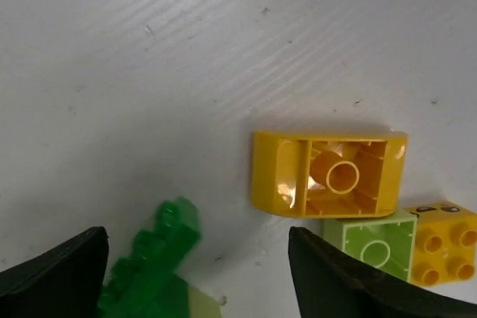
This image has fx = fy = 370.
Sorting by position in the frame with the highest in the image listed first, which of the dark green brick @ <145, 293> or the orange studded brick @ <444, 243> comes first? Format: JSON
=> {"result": "the orange studded brick"}
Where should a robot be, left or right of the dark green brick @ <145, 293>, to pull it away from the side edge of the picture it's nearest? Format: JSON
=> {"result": "right"}
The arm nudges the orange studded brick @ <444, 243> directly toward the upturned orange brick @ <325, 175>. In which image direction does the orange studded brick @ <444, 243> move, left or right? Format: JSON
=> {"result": "left"}
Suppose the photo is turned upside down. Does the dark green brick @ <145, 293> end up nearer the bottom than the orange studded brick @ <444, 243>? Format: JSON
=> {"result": "no"}
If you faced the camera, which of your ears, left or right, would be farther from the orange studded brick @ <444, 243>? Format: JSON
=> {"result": "right"}
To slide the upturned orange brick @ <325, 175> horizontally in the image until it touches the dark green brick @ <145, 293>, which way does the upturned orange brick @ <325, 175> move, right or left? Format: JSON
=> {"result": "left"}
